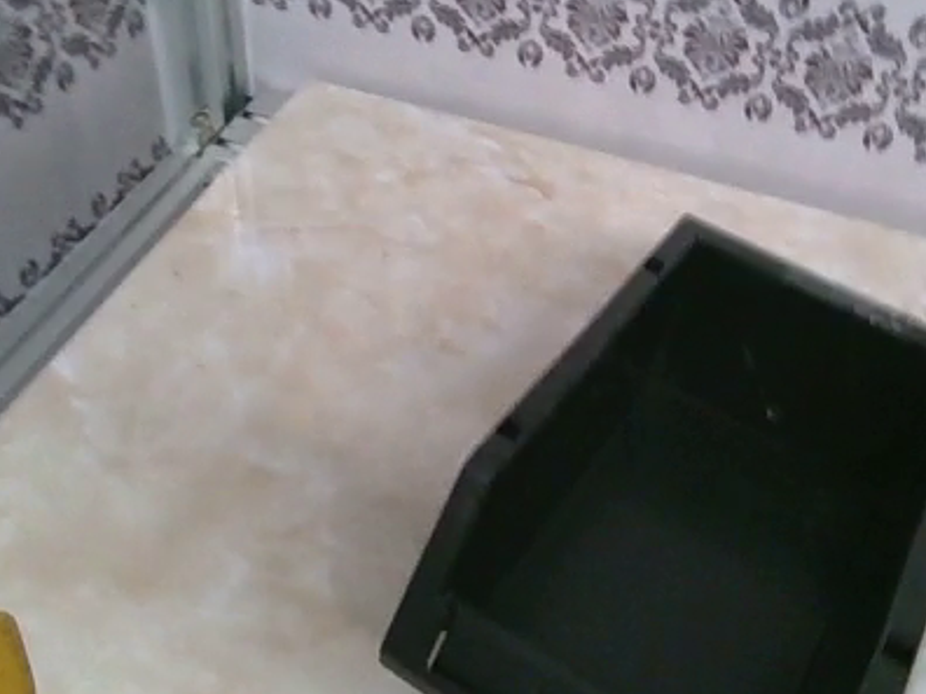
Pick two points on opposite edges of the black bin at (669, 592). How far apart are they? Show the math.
Real size ≈ 12.2 cm
Edge pixels: (476, 449), (916, 651)
Apparent size = √((916 − 476)² + (651 − 449)²) = 484 px
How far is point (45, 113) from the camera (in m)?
0.430
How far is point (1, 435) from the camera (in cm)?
34.1
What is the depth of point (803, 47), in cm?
43.2
